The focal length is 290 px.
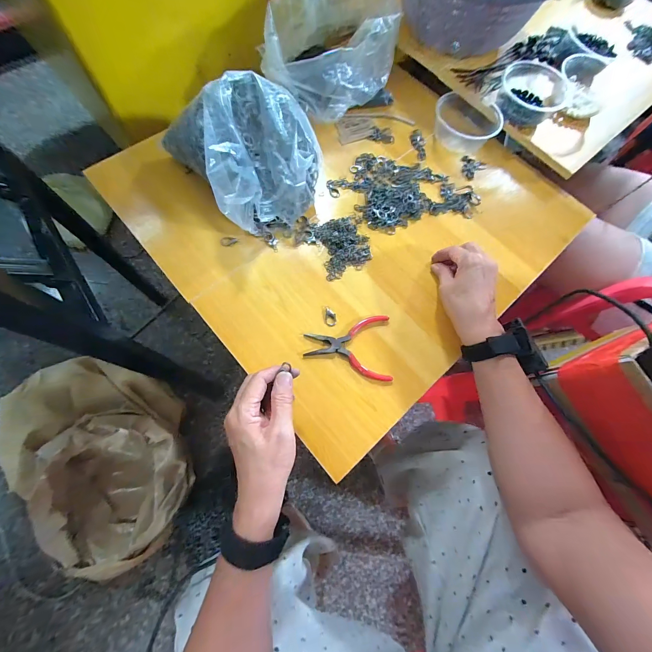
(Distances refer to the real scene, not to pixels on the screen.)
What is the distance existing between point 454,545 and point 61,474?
857 millimetres

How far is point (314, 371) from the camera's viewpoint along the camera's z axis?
1.215 ft

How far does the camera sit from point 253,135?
0.41 meters

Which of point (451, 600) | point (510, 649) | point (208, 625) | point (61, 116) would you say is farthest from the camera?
point (61, 116)

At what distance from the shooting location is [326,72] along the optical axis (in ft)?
1.53

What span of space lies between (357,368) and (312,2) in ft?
1.93

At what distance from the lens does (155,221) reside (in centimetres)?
42.7

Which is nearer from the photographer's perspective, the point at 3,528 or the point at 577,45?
the point at 577,45

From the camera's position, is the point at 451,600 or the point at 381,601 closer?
the point at 451,600

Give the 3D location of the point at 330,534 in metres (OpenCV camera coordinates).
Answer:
(0.011, 0.525, 0.740)

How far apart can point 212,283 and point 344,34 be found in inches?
19.88

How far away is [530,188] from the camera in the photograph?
20.07 inches

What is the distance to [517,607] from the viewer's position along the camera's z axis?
0.33 meters

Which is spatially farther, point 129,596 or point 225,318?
point 129,596

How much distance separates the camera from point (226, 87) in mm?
375

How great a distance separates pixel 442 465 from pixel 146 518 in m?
0.68

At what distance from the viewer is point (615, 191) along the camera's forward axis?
62.7 cm

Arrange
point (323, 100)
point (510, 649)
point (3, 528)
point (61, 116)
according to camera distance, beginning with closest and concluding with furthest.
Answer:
point (510, 649)
point (323, 100)
point (3, 528)
point (61, 116)

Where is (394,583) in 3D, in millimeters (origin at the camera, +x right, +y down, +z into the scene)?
(169, 633, 723)

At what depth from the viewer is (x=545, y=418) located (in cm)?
31.6

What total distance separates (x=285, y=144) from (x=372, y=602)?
0.97 m

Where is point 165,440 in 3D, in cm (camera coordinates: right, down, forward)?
(-37.7, 27.0, 69.3)

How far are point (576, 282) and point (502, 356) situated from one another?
0.41 m
